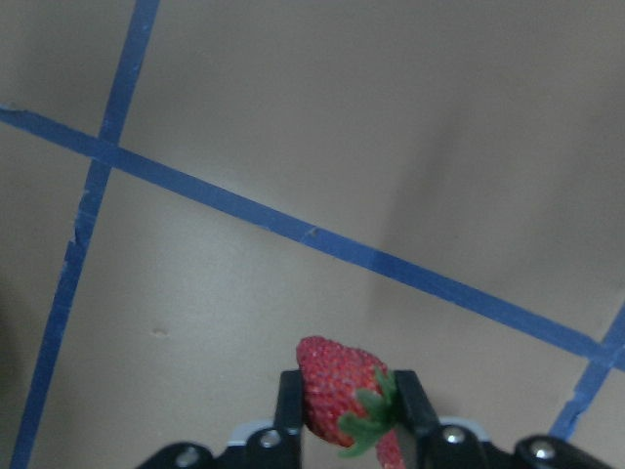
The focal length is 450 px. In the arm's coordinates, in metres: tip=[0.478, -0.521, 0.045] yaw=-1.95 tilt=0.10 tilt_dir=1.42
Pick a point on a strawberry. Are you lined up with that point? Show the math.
Strawberry: pixel (350, 390)
Where the gripper would land: (351, 349)
Error right in the image ~ 0.002 m
Error up in the image ~ 0.022 m, ignoring height (the point only appears below the landing spot because of the viewpoint)
Image right, in the arm's axes = (cos(yaw), sin(yaw)) = (cos(-1.95), sin(-1.95)) = (-0.370, -0.929)
Image up, in the arm's axes = (-sin(yaw), cos(yaw)) = (0.929, -0.370)
Move = error right * image right + error up * image up = 0.002 * (-0.370, -0.929) + 0.022 * (0.929, -0.370) = (0.020, -0.010) m
New position = tip + move = (0.478, -0.521) + (0.020, -0.010) = (0.498, -0.531) m
Length of the move = sqrt(0.020**2 + (-0.010)**2) = 0.022 m
Lined up (within 0.02 m)? 0.022 >= 0.02, so no
